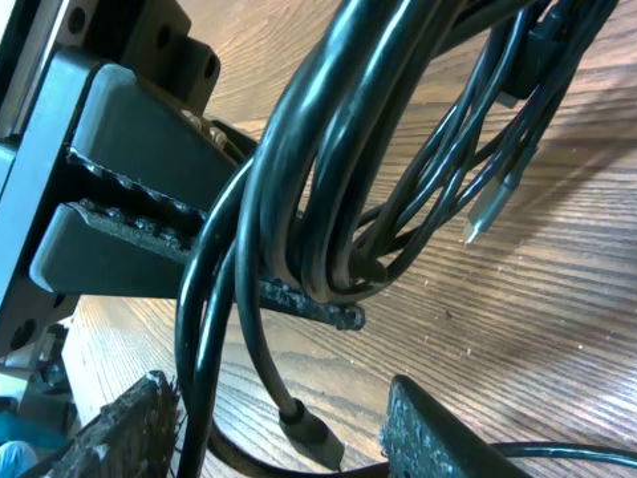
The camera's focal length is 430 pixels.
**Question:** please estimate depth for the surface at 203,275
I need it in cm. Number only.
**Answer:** 7.6

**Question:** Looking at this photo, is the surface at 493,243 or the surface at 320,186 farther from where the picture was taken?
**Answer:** surface at 493,243

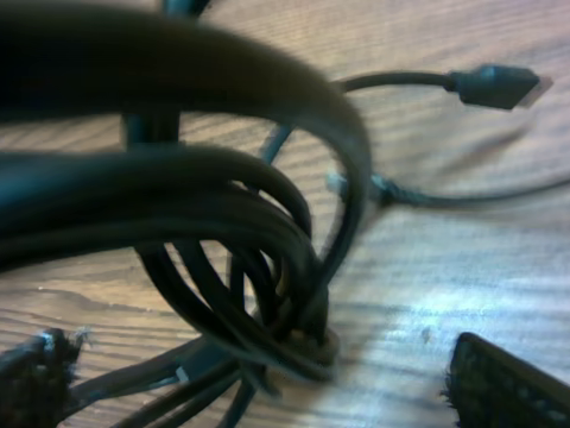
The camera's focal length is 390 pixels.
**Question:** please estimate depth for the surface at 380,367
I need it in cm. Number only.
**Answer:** 14.8

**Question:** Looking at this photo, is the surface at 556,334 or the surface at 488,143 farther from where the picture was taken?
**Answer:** surface at 488,143

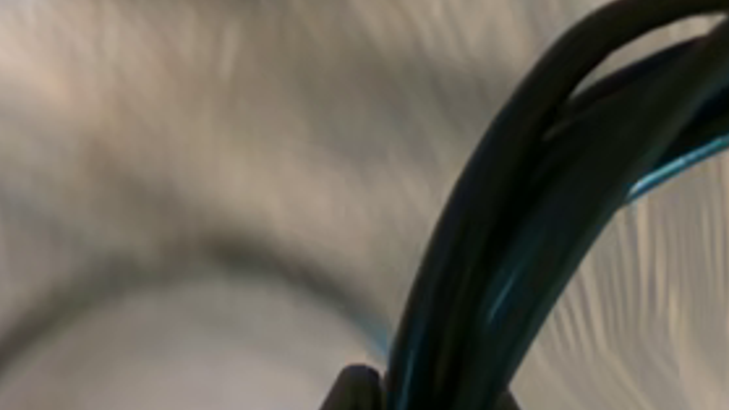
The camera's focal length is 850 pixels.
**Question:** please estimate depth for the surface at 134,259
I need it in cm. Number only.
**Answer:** 19.8

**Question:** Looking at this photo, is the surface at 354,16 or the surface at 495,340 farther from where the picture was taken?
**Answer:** surface at 354,16

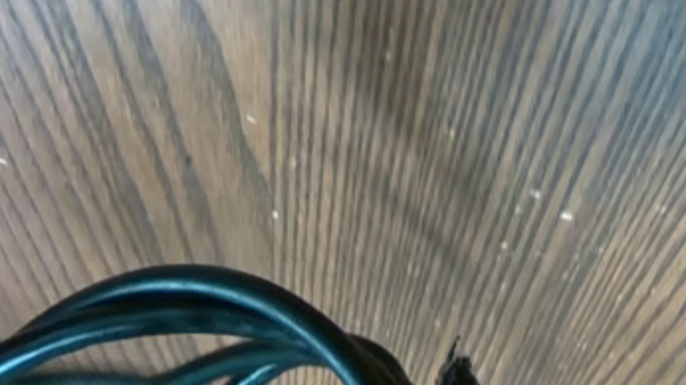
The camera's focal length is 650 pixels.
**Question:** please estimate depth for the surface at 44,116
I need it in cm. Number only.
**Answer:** 18.5

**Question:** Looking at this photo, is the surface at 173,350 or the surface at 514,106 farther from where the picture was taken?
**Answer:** surface at 173,350

